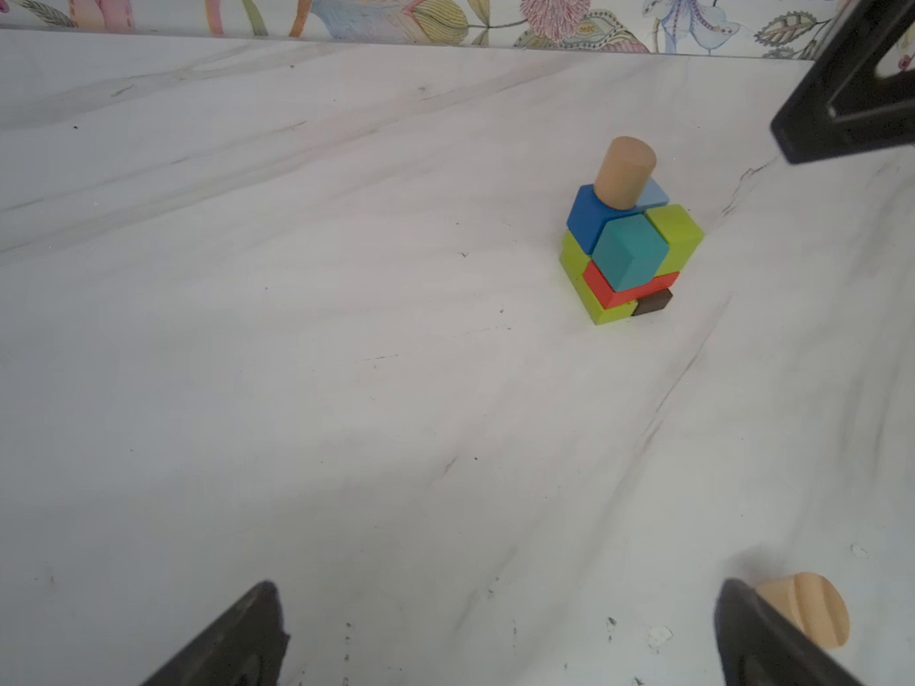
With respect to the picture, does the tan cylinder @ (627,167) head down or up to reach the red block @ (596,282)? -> Down
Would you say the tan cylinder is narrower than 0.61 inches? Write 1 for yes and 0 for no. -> 0
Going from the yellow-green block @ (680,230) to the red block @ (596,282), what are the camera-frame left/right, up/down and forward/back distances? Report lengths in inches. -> Left by 2 inches, down by 1 inch, forward by 1 inch
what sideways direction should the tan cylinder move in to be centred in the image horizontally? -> Left
